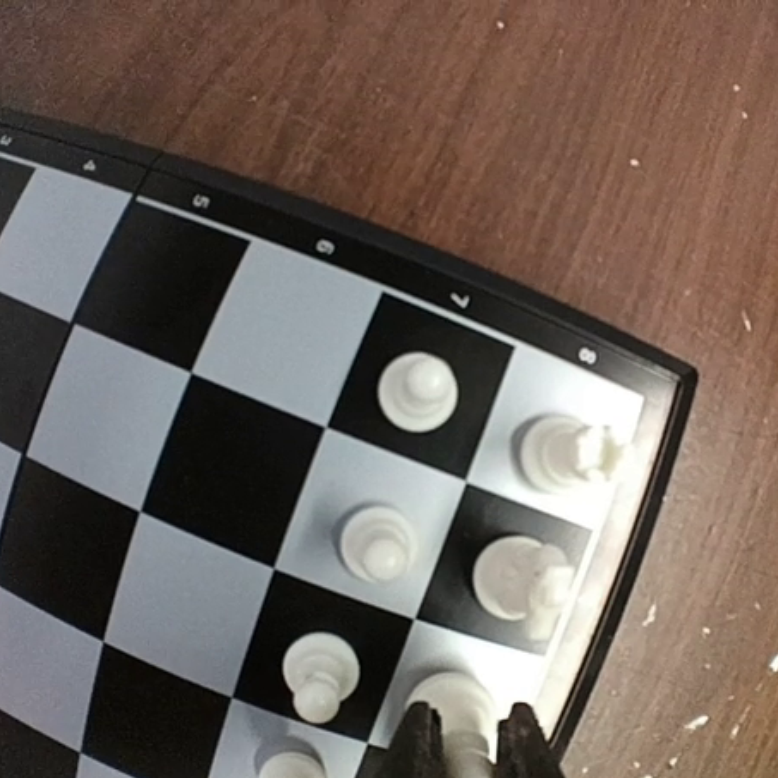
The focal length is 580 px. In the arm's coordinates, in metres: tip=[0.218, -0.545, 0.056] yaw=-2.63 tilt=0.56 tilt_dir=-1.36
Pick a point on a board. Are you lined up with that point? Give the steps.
Board: pixel (148, 339)
Where the gripper would land: (470, 728)
Offset right in the image ≈ -0.067 m
Offset up in the image ≈ 0.073 m
Image right, in the arm's axes = (cos(yaw), sin(yaw)) = (cos(-2.63), sin(-2.63)) = (-0.872, -0.490)
Image up, in the arm's axes = (-sin(yaw), cos(yaw)) = (0.490, -0.872)
Move = offset right × image right + offset up × image up = -0.067 × (-0.872, -0.490) + 0.073 × (0.490, -0.872) = (0.094, -0.031) m
Target = tip + move = (0.218, -0.545) + (0.094, -0.031) = (0.312, -0.576) m
Length of the move = √(0.094² + (-0.031)²) = 0.099 m
Lined up (within 0.02 m)? 0.099 ≥ 0.02, so no
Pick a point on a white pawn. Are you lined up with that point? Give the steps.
White pawn: pixel (320, 665)
Where the gripper would land: (470, 728)
Offset right in the image ≈ -0.027 m
Offset up in the image ≈ 0.006 m
Image right, in the arm's axes = (cos(yaw), sin(yaw)) = (cos(-2.63), sin(-2.63)) = (-0.872, -0.490)
Image up, in the arm's axes = (-sin(yaw), cos(yaw)) = (0.490, -0.872)
Move = offset right × image right + offset up × image up = -0.027 × (-0.872, -0.490) + 0.006 × (0.490, -0.872) = (0.026, 0.008) m
Target = tip + move = (0.218, -0.545) + (0.026, 0.008) = (0.244, -0.537) m
Length of the move = √(0.026² + 0.008²) = 0.027 m
Lined up (within 0.02 m)? 0.027 ≥ 0.02, so no
